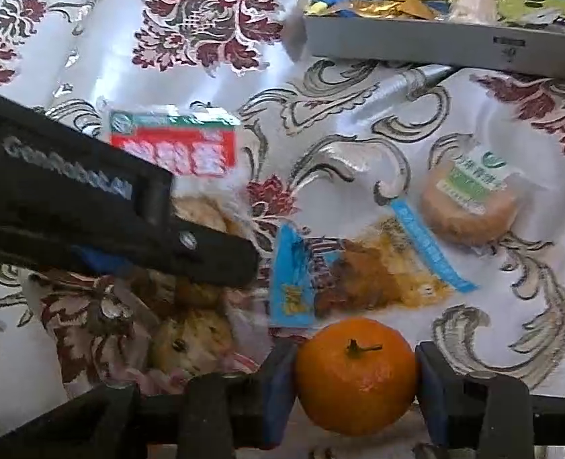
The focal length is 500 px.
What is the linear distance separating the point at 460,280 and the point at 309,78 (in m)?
0.248

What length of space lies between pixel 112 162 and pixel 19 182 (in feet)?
0.077

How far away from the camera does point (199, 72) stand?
0.394m

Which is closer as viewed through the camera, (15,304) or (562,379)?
(562,379)

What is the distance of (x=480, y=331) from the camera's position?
19.2cm

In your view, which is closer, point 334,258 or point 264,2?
point 334,258

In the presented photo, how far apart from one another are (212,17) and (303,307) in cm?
32.1

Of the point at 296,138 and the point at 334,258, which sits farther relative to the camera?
the point at 296,138

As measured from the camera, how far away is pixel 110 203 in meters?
0.104

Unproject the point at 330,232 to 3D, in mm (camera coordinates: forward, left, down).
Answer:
(270, -26, 2)

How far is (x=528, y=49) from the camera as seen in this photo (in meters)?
0.295

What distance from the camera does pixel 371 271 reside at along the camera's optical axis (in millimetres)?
223

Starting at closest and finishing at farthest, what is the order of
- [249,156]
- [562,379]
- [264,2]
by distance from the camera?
1. [562,379]
2. [249,156]
3. [264,2]

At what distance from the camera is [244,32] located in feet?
1.378

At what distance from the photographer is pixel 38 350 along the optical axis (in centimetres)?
19.7

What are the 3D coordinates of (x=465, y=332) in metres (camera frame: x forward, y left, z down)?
(0.193, -0.074, 0.043)

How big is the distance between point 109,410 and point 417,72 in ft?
1.030

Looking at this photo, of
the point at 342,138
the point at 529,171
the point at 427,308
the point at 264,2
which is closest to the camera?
the point at 427,308

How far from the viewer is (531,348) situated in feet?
0.588

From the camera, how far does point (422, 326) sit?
19.9 centimetres

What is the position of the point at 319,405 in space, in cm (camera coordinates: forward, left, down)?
(11.7, -0.8, 4.3)

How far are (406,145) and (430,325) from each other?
12.2cm

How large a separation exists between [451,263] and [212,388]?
170 mm
